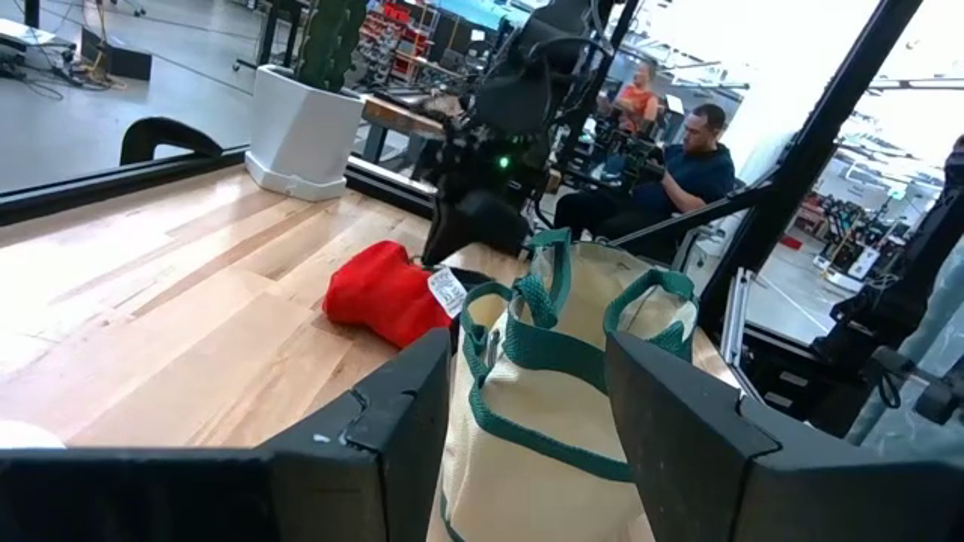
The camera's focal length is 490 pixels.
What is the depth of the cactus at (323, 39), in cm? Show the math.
Real size: about 5.5 cm
Edges: (306, 34), (352, 48)
Apparent size = sqrt((352 - 306)^2 + (48 - 34)^2) = 48 px
Distance = focal length * real size / apparent size = 490 * 5.5 / 48 = 56.1 cm
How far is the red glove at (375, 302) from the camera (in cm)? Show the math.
Real size: about 8.5 cm
Edges: (337, 321), (430, 275)
Apparent size = sqrt((430 - 337)^2 + (321 - 275)^2) = 104 px
Distance = focal length * real size / apparent size = 490 * 8.5 / 104 = 40.0 cm
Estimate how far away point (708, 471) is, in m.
0.066
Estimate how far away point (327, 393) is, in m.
0.341
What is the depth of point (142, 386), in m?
0.288
